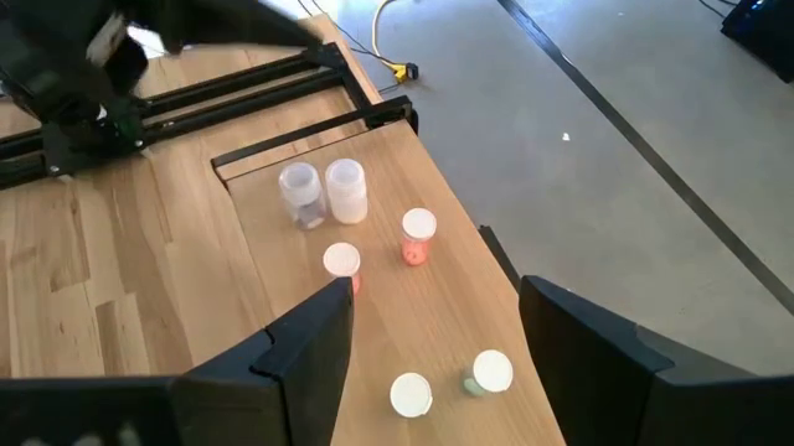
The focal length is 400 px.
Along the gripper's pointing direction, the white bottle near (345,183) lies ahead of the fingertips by 23 centimeters.
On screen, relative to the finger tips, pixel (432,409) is lower.
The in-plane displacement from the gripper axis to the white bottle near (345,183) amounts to 6 centimeters left and 3 centimeters down.
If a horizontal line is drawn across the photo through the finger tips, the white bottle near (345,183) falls above it.
